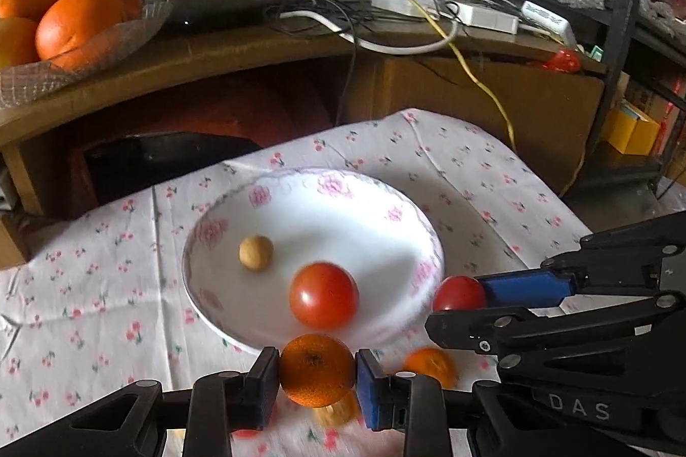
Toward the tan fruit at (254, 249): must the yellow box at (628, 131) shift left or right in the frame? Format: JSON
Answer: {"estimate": "left"}
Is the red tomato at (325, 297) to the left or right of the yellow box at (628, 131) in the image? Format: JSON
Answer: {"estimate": "left"}
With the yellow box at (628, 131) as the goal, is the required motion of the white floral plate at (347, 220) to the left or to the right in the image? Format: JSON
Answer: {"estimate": "right"}
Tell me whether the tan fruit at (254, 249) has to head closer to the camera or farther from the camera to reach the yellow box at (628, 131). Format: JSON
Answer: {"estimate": "farther"}
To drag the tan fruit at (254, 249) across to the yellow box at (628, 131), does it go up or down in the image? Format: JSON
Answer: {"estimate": "up"}
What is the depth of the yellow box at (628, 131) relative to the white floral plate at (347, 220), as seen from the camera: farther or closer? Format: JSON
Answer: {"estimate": "farther"}
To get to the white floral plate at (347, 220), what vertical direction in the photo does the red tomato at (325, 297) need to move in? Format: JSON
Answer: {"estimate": "up"}
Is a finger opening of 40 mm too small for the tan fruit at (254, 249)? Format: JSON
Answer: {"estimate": false}
